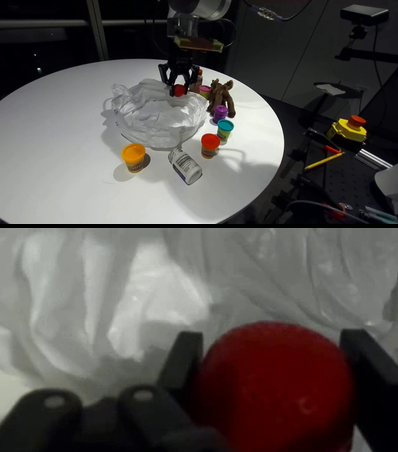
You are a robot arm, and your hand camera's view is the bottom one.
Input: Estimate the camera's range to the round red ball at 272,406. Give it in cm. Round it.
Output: 14 cm
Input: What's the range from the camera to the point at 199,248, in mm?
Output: 216 mm
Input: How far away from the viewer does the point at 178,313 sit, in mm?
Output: 214 mm
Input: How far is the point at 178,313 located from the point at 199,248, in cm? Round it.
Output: 3 cm
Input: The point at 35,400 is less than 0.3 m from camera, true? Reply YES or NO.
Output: YES
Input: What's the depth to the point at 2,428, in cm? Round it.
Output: 11 cm
